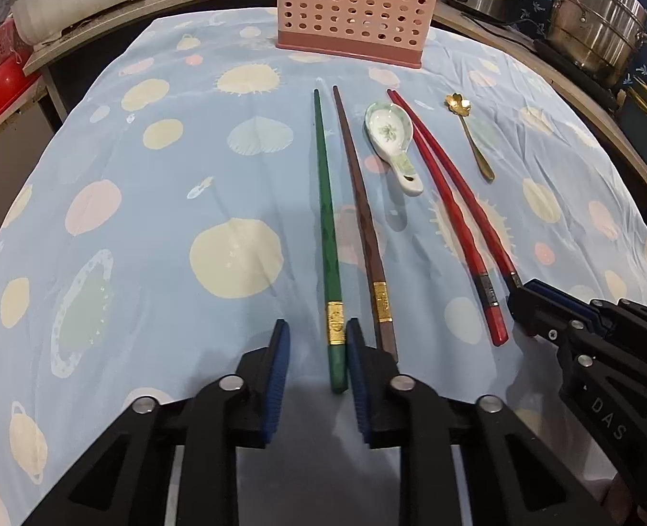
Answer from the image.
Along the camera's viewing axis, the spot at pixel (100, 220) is 0.14 m out.
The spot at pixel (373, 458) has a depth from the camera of 0.10 m.
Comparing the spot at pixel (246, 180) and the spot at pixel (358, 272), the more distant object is the spot at pixel (246, 180).
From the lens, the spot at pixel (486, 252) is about 0.16 m away.
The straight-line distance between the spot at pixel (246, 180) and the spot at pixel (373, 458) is 0.16 m.
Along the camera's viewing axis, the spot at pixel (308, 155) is 0.19 m out.
